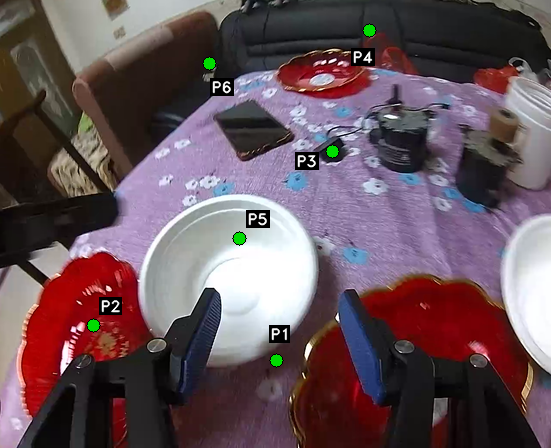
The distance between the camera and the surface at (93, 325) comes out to 21.0 cm.
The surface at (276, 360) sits 17.2 cm from the camera.
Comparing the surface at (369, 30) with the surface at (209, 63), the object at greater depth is the surface at (209, 63).
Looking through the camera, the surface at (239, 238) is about 22.1 cm away.
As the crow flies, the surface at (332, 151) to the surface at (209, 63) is 143.3 cm.
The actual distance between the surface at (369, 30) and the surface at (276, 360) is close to 127.8 cm.
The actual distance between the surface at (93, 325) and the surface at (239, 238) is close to 18.1 cm.
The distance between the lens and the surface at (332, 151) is 28.3 cm.
